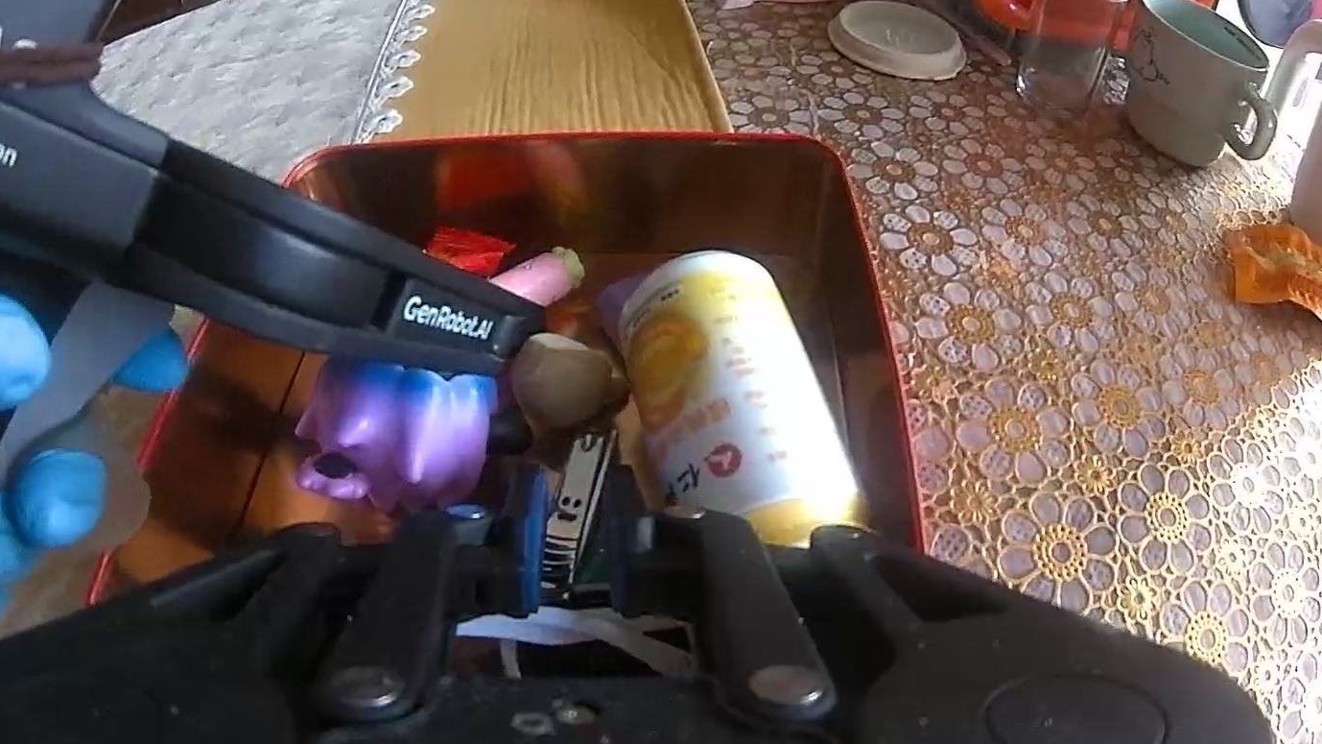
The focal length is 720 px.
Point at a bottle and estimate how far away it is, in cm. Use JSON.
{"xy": [739, 427], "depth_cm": 14.3}
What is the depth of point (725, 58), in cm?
37.2
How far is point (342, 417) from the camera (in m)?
0.167
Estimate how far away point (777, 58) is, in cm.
36.8
